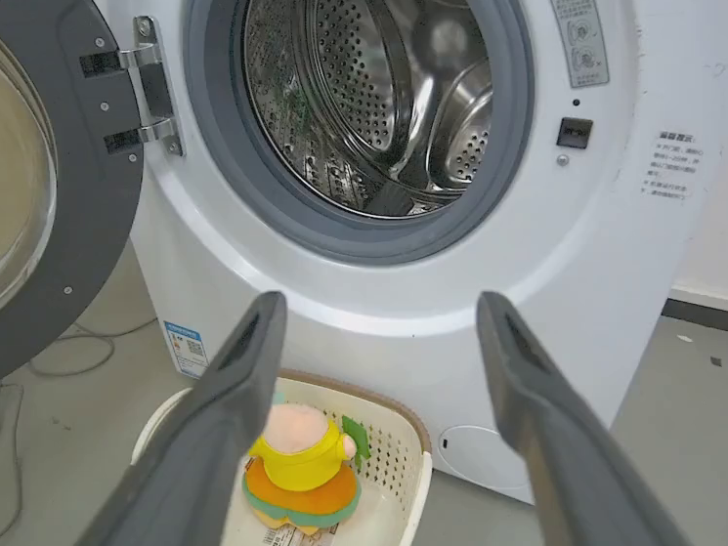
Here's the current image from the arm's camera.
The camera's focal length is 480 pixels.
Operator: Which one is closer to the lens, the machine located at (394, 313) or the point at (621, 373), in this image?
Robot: The nearer to the camera, of the machine located at (394, 313) and the point at (621, 373), is the point at (621, 373).
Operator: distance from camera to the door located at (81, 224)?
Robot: The distance between the camera and the door located at (81, 224) comes out to 47.8cm.
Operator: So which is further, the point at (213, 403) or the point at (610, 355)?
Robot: Of the point at (213, 403) and the point at (610, 355), the one sitting further away is the point at (610, 355).
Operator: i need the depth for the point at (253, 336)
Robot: Looking through the camera, the point at (253, 336) is about 9.5cm away.
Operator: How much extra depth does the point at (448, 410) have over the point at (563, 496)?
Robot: The offset in depth of the point at (448, 410) relative to the point at (563, 496) is 48.4cm.
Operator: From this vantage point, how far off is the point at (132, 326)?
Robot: The point at (132, 326) appears at a camera distance of 94.5cm.
